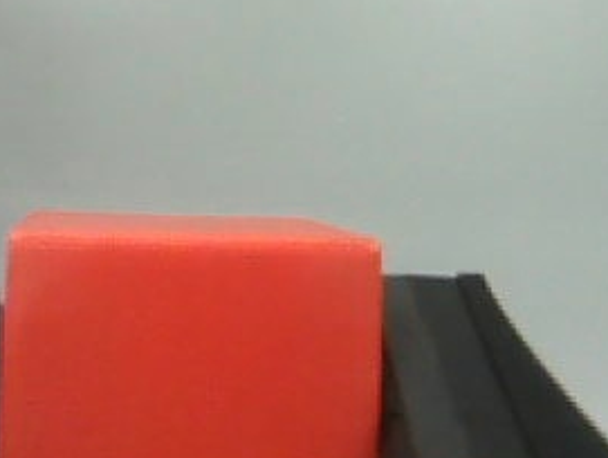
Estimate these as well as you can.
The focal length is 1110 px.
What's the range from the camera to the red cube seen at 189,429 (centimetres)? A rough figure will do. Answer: Close to 12 cm.
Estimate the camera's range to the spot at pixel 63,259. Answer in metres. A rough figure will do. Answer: Depth: 0.11 m.
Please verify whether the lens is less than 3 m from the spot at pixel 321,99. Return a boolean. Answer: true
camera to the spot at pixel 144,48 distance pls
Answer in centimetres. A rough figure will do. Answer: Approximately 132 cm.
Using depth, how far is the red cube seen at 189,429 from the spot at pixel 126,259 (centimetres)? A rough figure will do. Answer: Around 2 cm, point to point.
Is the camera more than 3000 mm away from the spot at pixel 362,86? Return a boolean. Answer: false
